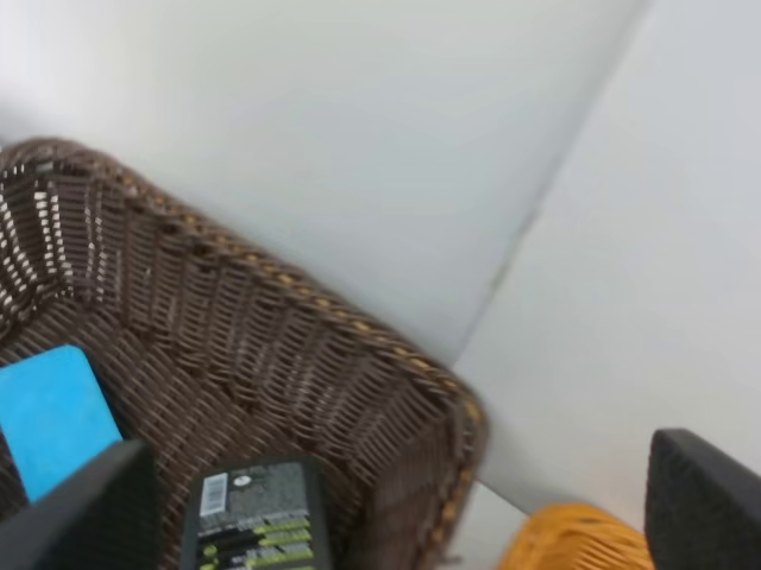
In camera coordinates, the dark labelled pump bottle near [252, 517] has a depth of 13.4 in.
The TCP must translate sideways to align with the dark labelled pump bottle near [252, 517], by 2.5 in left.
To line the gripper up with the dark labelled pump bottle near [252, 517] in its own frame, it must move 6.1 in down.
